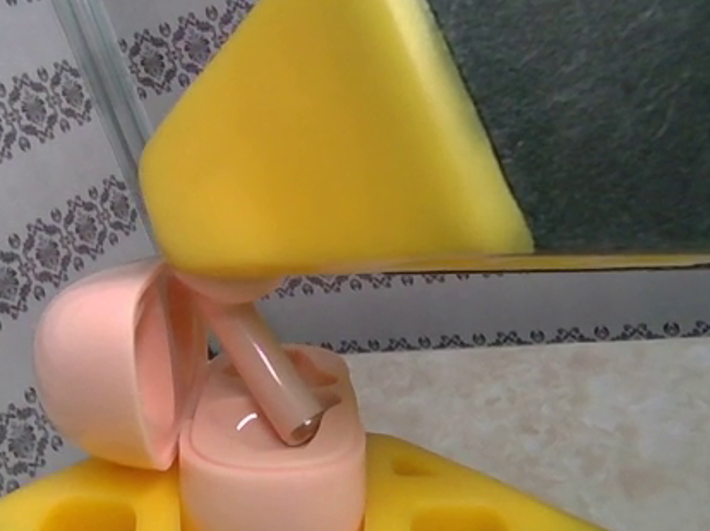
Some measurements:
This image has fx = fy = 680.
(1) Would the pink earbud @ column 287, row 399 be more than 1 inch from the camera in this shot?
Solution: Yes.
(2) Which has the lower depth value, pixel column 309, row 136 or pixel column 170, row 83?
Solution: Pixel column 309, row 136 is closer to the camera.
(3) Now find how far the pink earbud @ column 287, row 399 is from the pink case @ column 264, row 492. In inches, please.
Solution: Approximately 0.4 inches.
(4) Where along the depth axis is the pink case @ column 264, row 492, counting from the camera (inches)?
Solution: Around 2.5 inches.
